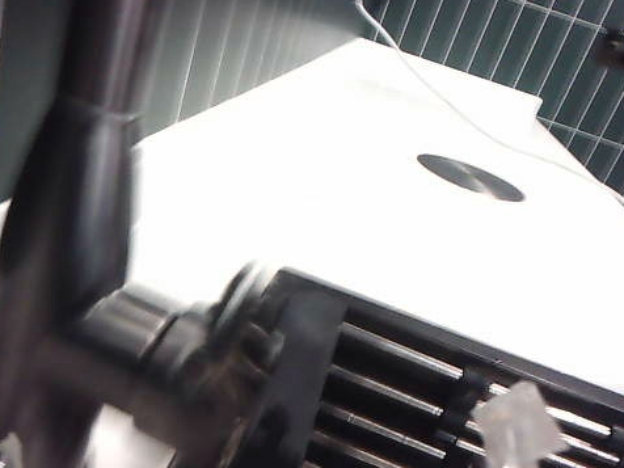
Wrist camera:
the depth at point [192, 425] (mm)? 161 mm
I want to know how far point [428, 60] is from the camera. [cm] 187.2 cm
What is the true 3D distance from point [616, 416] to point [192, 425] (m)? 0.338 m
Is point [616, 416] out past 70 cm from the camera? no
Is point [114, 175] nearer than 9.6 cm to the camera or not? no
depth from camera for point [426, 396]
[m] 0.401 m
